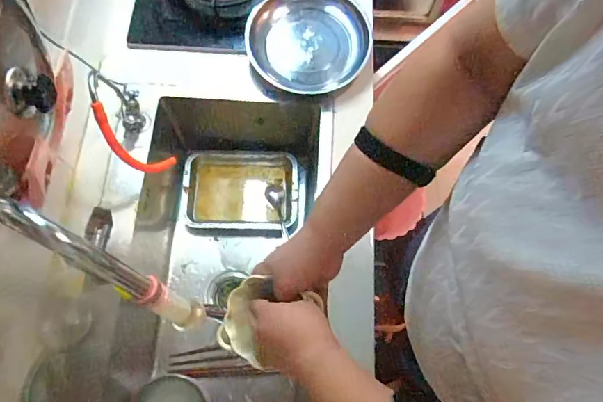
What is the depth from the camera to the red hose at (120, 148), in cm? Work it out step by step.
Opposite edges: (91, 104), (174, 166)
Real size parallel to the image plane ≈ 16.0 cm
Apparent size = sqrt((174 - 91)^2 + (166 - 104)^2) = 104 px
Focal length ≈ 440 px
Distance from the camera = focal length * real size / apparent size = 440 * 16.0 / 104 = 67.7 cm
